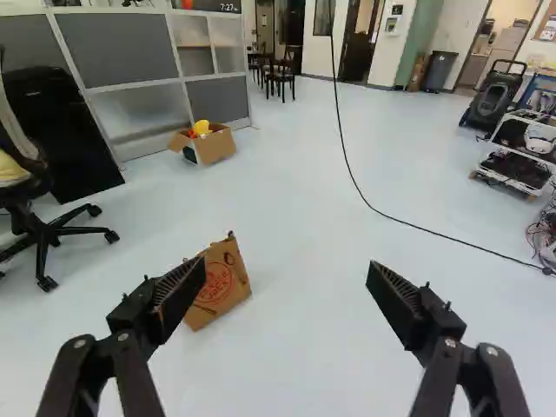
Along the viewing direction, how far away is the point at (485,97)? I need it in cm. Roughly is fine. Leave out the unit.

248

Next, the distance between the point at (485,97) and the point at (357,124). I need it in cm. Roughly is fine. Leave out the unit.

153

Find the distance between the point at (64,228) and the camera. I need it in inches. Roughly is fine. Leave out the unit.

47

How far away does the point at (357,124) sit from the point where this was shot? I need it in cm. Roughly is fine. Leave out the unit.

311

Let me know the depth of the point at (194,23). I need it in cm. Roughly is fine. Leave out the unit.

189

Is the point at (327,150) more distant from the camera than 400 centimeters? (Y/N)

N

